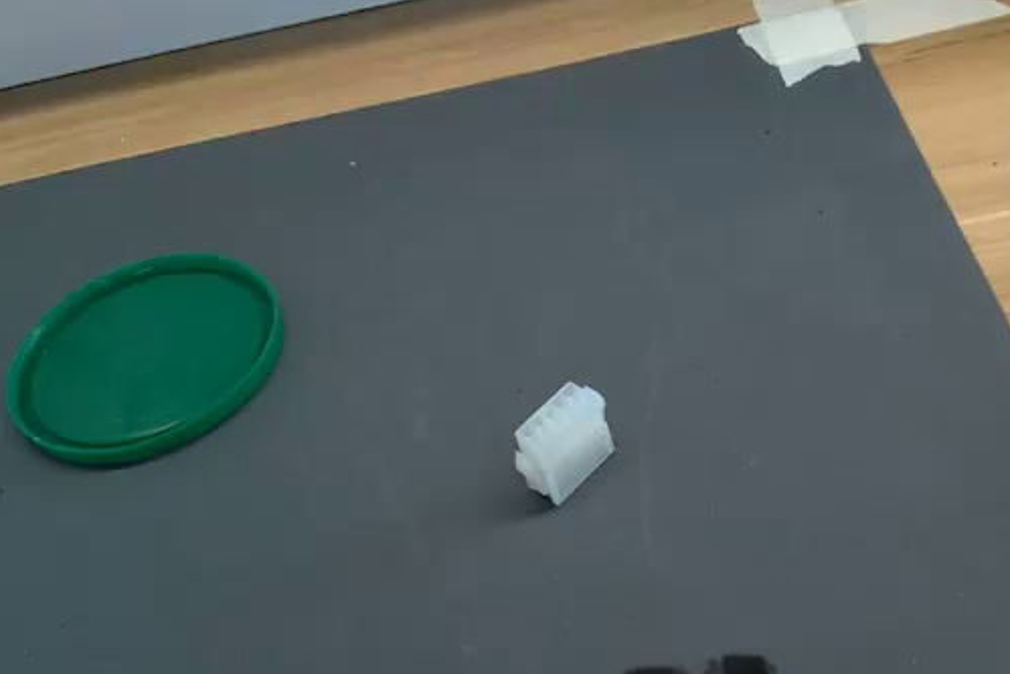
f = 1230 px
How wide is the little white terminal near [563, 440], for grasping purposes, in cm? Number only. 3.0
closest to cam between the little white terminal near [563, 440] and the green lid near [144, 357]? little white terminal
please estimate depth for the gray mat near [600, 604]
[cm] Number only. 31.8
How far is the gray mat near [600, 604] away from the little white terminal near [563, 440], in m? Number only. 0.045
